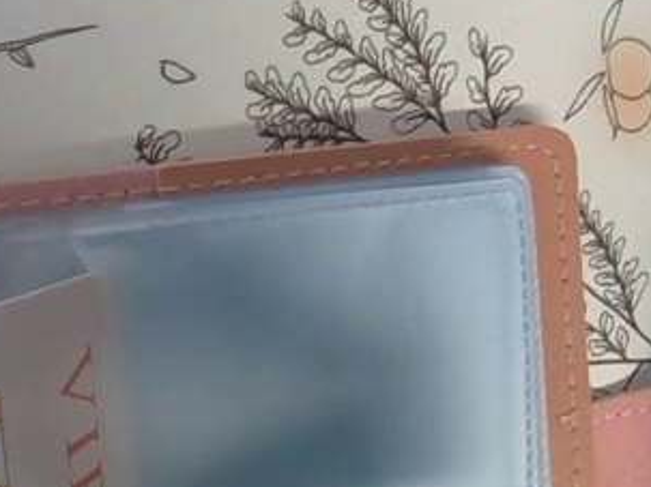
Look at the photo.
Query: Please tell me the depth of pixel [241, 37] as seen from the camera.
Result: 10.9 cm or so.
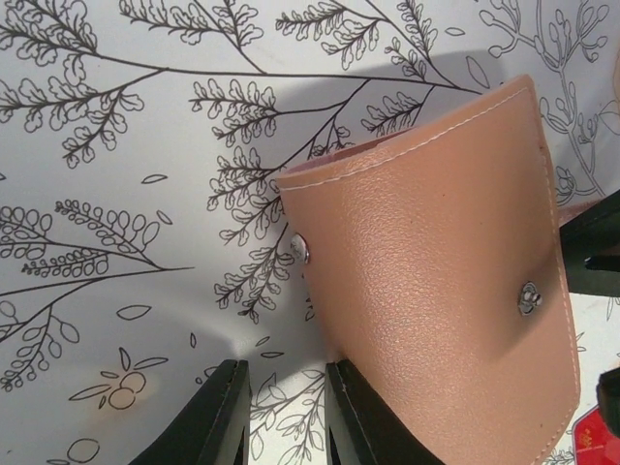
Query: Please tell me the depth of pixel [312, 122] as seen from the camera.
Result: 9.6 cm or so.
